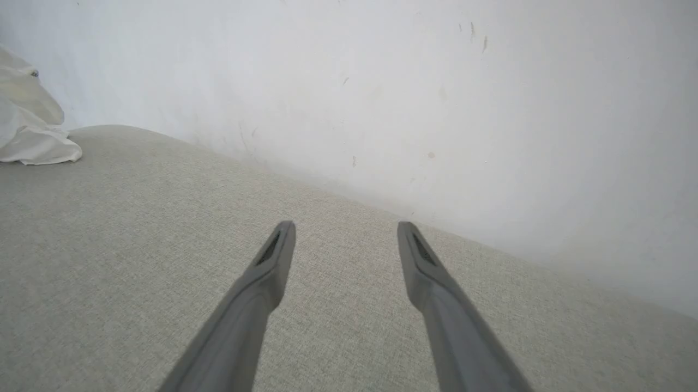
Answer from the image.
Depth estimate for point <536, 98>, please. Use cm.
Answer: 30.6cm.
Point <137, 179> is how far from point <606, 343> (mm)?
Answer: 494mm.
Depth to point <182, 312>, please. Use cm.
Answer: 17.8cm.
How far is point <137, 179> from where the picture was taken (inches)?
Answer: 12.7in.
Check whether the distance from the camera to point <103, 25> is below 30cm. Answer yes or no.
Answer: No.
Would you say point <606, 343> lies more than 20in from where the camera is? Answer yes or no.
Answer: No.
